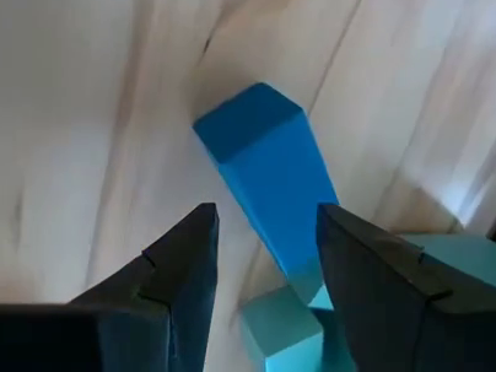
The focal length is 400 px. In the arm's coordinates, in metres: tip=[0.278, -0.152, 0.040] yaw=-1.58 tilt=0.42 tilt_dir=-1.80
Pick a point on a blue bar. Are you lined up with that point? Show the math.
Blue bar: pixel (273, 181)
Going straight down, the gripper lands at: (248, 194)
Gap right in the picture: about 0.008 m
Gap up in the picture: about 0.003 m
Picture right, in the arm's axes = (cos(yaw), sin(yaw)) = (cos(-1.58), sin(-1.58)) = (-0.009, -1.000)
Picture up, in the arm's axes = (-sin(yaw), cos(yaw)) = (1.000, -0.009)
Move = gap right * picture right + gap up * picture up = 0.008 * (-0.009, -1.000) + 0.003 * (1.000, -0.009) = (0.003, -0.008) m
New position = tip + move = (0.278, -0.152) + (0.003, -0.008) = (0.281, -0.160) m
Length of the move = sqrt(0.003^2 + (-0.008)^2) = 0.009 m
Lined up (within 0.02 m)? 0.009 < 0.02, so yes
